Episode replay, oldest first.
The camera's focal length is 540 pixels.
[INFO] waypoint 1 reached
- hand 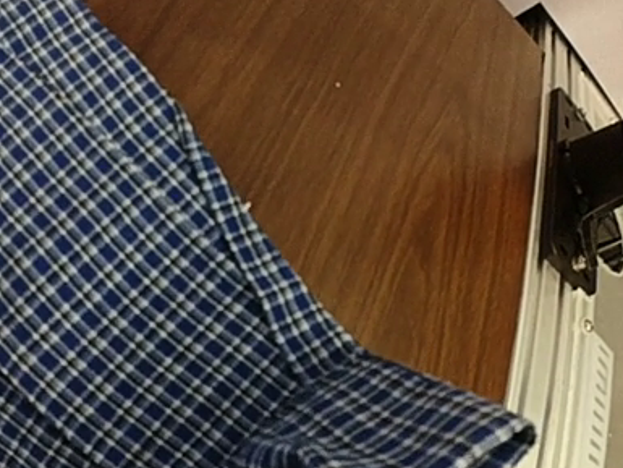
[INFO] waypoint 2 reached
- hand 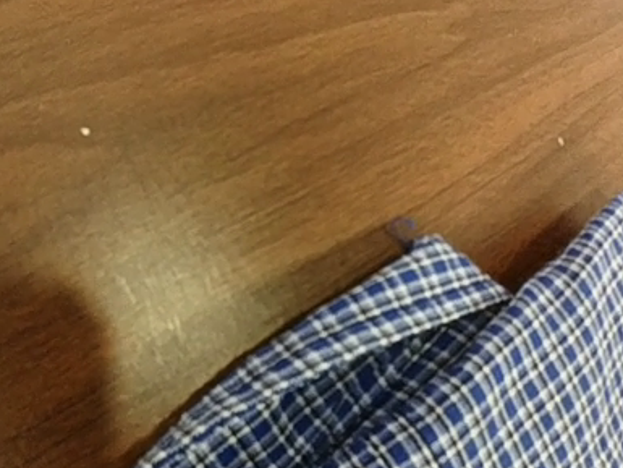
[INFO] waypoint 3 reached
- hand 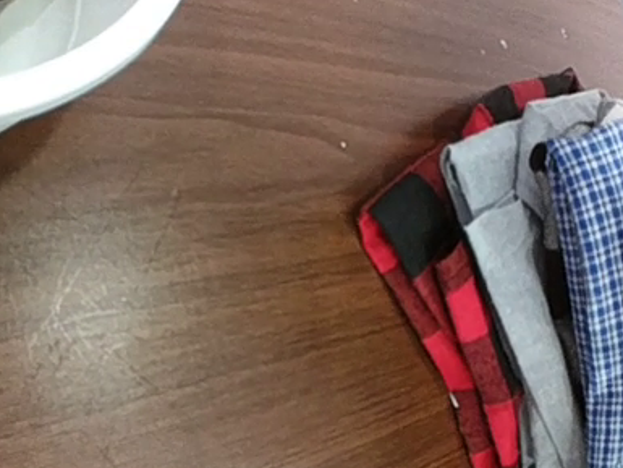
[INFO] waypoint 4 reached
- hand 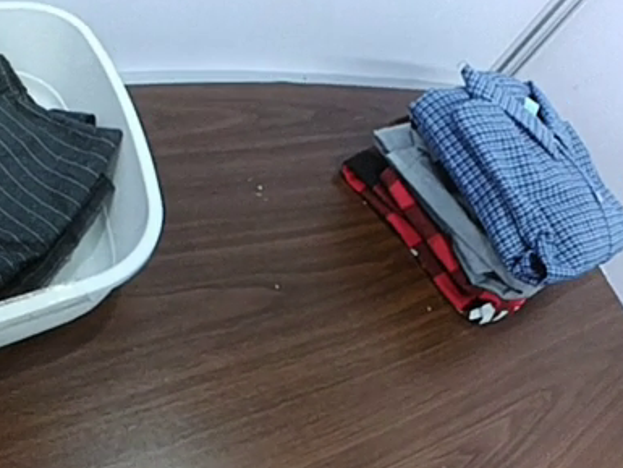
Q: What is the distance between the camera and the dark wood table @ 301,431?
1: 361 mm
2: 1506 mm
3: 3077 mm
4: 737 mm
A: 1
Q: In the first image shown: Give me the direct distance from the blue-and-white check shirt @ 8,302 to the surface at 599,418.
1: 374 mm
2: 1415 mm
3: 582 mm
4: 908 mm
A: 1
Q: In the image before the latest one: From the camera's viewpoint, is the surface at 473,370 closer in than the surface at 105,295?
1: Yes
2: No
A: 2
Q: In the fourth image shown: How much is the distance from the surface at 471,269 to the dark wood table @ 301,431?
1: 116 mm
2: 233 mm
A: 2
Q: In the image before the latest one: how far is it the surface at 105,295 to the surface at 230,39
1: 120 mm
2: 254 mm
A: 1
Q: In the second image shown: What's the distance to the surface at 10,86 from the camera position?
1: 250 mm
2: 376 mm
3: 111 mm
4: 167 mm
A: 3
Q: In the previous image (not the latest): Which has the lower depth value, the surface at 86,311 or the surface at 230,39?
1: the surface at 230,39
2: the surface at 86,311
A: 2
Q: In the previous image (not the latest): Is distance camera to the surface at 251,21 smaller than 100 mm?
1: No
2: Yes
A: 1
